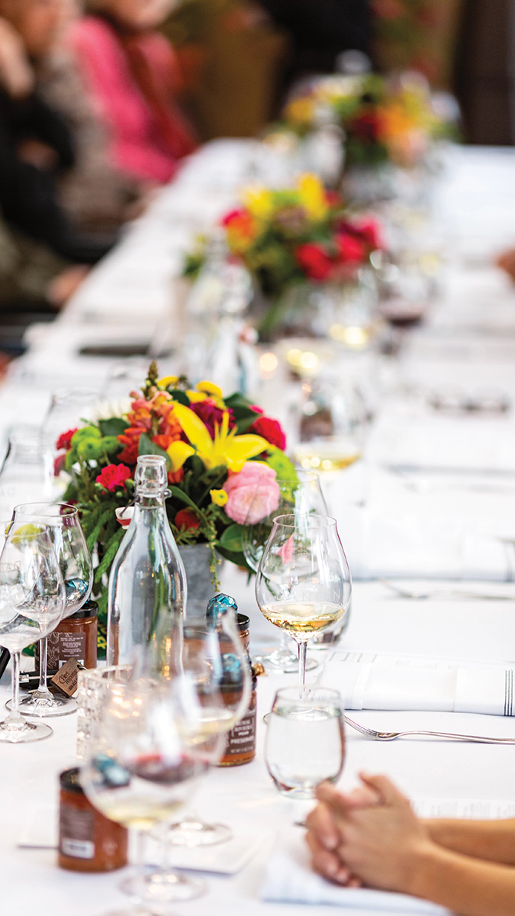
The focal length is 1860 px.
The glass tumbler has a width of 0.07 m.
The estimated width of the clear glass bottle at x=146, y=572 is 0.08 m.
The longest side of the wine glass at x=212, y=701 is approximately 0.22 m.
Along the camera's viewing axis, the clear glass bottle at x=146, y=572 is 1.91 m out.
